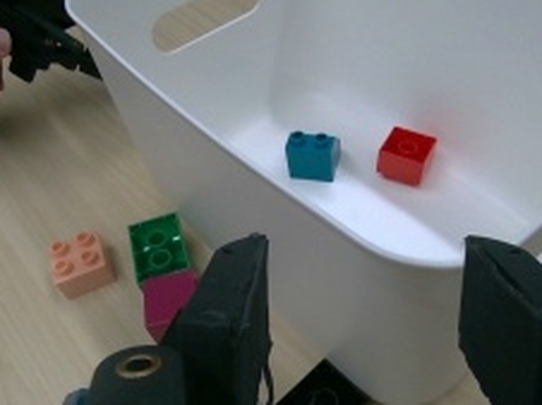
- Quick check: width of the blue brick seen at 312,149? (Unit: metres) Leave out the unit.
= 0.036
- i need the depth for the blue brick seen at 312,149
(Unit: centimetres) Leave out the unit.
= 34.7
